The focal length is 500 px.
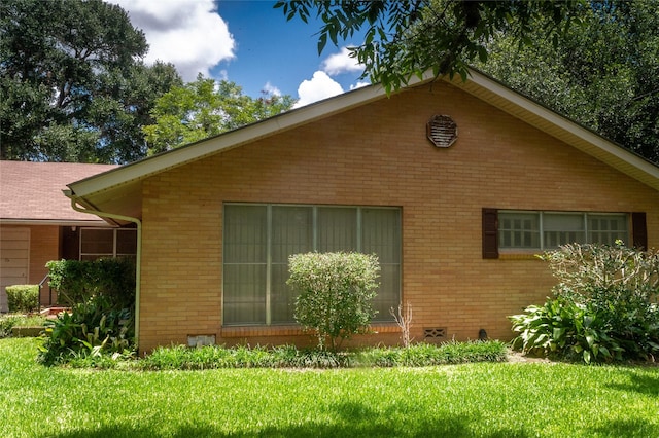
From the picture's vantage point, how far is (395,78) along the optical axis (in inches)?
182

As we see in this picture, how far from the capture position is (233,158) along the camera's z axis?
8312 mm

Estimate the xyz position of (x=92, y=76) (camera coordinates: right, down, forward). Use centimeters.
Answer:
(-1364, -819, 2894)

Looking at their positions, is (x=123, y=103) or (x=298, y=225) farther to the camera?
(x=123, y=103)

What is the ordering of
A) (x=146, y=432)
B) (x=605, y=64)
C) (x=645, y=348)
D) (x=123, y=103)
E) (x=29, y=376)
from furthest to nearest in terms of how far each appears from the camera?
(x=123, y=103)
(x=605, y=64)
(x=645, y=348)
(x=29, y=376)
(x=146, y=432)

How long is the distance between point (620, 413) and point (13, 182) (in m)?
16.2

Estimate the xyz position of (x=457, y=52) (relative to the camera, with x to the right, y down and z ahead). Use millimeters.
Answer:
(1238, -1606, 4863)

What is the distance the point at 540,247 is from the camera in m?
9.72

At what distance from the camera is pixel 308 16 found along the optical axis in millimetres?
4199

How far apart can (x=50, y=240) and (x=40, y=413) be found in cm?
987

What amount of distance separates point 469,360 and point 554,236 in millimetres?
3470

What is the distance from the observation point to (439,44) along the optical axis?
4801 mm

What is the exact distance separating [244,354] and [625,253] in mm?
6472

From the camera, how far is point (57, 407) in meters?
5.38

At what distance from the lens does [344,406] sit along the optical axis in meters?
5.44

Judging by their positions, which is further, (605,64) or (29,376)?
(605,64)

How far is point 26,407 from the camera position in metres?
5.39

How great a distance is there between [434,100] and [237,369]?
230 inches

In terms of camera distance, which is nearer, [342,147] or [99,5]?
[342,147]

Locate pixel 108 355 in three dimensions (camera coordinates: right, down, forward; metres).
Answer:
(-3.36, 2.07, 7.66)

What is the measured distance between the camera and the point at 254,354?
7.59 m

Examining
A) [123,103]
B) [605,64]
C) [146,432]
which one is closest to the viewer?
[146,432]

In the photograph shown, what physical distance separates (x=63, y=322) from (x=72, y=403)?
10.2ft
